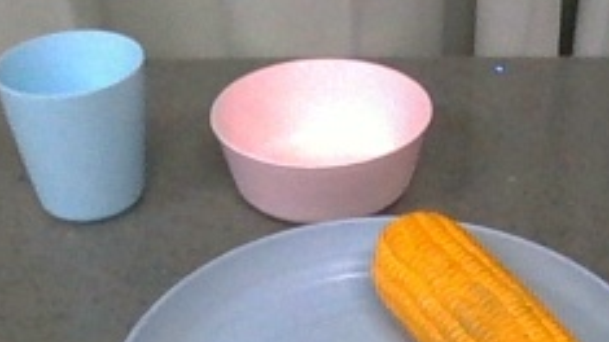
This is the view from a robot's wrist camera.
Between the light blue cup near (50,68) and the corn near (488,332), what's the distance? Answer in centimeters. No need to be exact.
30 centimeters

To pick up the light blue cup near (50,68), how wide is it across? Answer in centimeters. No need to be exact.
7 centimeters

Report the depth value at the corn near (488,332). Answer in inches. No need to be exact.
16 inches

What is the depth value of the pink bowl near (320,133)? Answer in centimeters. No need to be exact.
62 centimeters

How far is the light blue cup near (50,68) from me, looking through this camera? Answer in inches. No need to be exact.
22 inches

